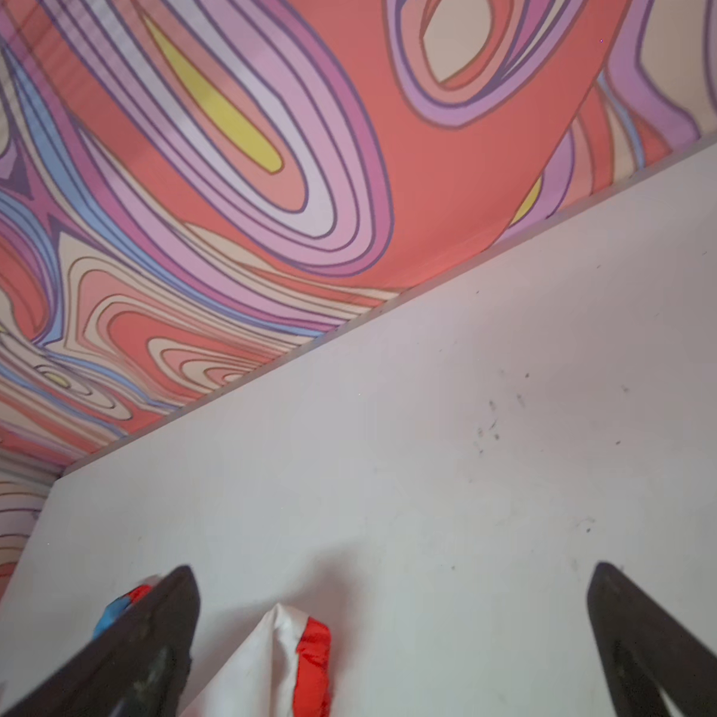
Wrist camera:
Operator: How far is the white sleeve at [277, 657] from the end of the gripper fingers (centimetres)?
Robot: ~24.2 cm
